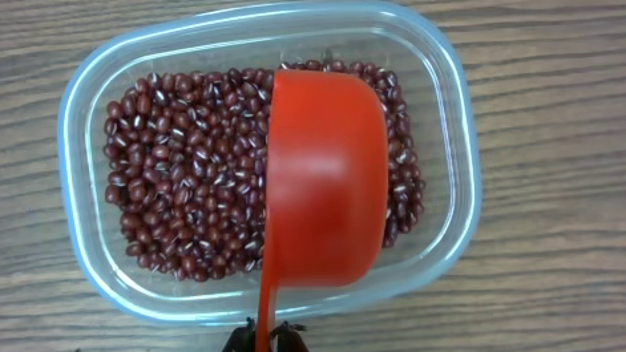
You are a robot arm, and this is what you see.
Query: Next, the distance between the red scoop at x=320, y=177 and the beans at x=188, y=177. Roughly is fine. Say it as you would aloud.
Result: One hundred seven millimetres.
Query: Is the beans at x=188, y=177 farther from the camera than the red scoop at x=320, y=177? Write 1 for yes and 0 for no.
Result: 1
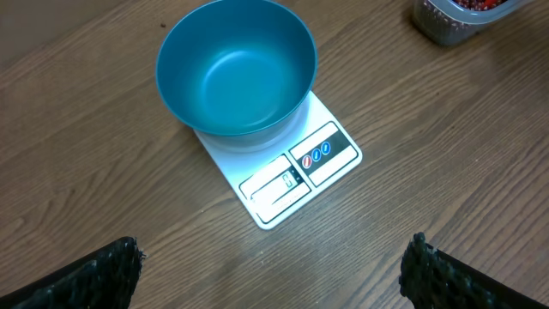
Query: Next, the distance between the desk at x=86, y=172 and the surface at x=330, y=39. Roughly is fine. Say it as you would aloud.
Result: Three hundred eighty-eight millimetres.
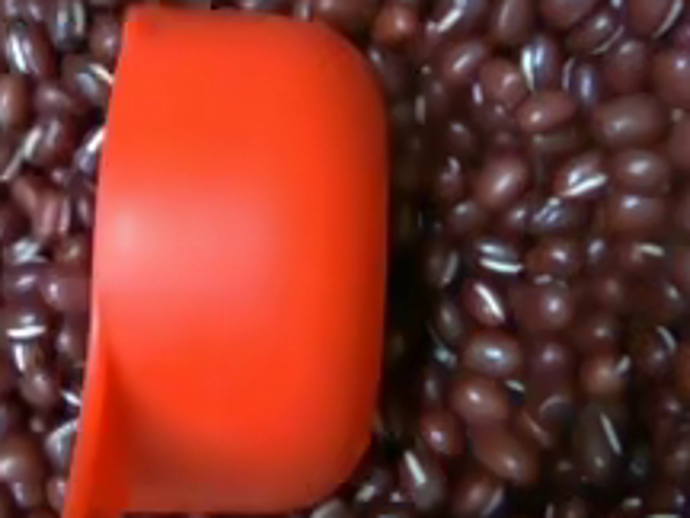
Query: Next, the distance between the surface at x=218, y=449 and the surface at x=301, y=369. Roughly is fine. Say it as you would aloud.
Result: Twelve millimetres.
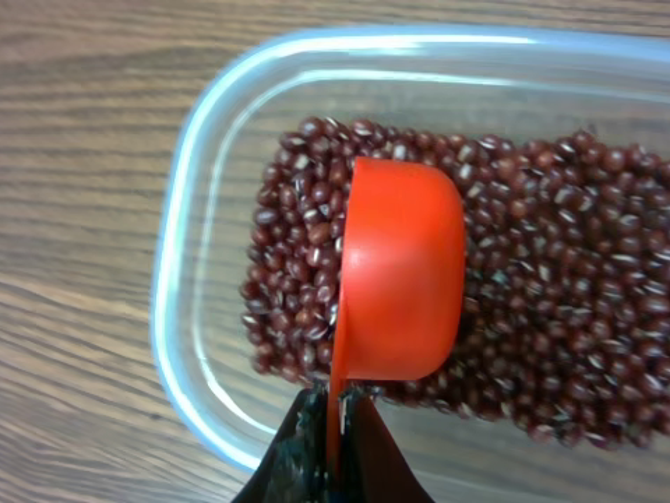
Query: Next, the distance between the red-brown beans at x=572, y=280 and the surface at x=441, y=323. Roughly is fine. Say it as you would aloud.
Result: Fifty-four millimetres.
